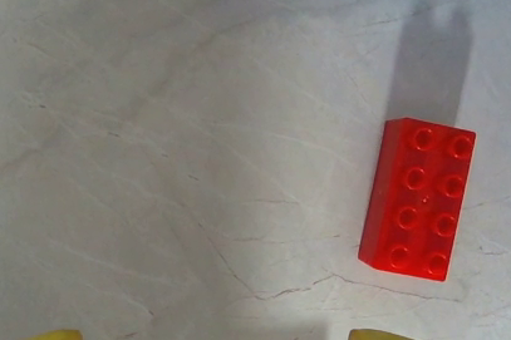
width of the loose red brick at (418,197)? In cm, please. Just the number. 3.5
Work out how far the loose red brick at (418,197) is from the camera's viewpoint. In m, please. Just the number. 0.198
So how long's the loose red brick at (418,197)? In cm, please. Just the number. 6.2
